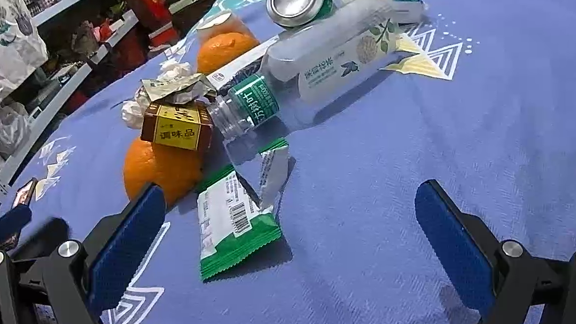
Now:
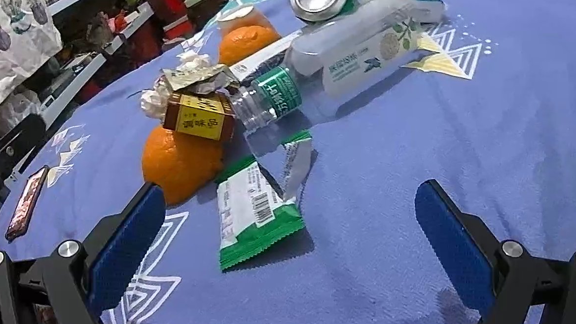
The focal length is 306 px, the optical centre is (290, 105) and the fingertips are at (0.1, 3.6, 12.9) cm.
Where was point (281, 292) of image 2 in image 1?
[260, 302]
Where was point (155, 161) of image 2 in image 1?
[135, 173]
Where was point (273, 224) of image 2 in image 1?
[251, 234]
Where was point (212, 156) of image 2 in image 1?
[191, 166]
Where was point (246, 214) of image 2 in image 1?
[224, 224]
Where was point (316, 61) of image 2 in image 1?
[292, 67]
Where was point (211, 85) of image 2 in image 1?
[188, 95]
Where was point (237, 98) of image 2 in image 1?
[214, 108]
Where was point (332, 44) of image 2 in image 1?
[308, 49]
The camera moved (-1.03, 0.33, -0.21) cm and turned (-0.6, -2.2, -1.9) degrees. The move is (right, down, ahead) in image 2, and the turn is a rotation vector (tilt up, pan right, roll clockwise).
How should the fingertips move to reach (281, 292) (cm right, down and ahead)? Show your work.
Match in image 1: (260, 302)
Lens distortion: too large to triangulate
Depth by eye ~ 15.8 cm
Right of the camera ~ -0.6 cm
Down from the camera ~ 11.2 cm
Offset = (right, down, depth) - fingertips = (-0.6, 11.2, 15.8) - (0.1, 3.6, 12.9) = (-0.7, 7.6, 2.9) cm
If I closed now, would that point be between the fingertips? no
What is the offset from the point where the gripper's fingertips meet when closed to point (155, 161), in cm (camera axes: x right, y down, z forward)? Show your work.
Match in image 1: (135, 173)
Lens distortion: too large to triangulate
Depth by eye ~ 25.2 cm
Right of the camera ~ -12.2 cm
Down from the camera ~ 5.0 cm
Offset = (right, down, depth) - fingertips = (-12.2, 5.0, 25.2) - (0.1, 3.6, 12.9) = (-12.3, 1.4, 12.3) cm
If I closed now, would that point be between the fingertips? no
